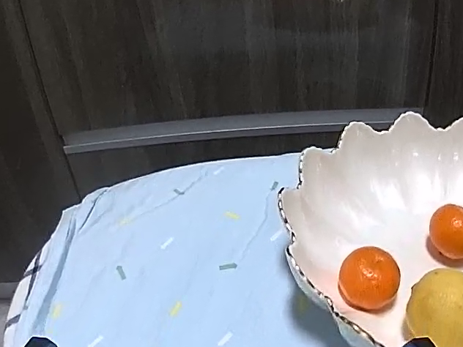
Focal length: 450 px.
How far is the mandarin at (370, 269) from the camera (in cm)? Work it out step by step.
Real size ~ 4.5 cm
Opposite edges: (362, 309), (376, 246)
Apparent size = sqrt((376 - 362)**2 + (309 - 246)**2) = 65 px
Distance from the camera = focal length * real size / apparent size = 450 * 4.5 / 65 = 31.2 cm
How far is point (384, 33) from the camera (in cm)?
57.7
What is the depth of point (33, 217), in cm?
80.2
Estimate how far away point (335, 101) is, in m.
0.652
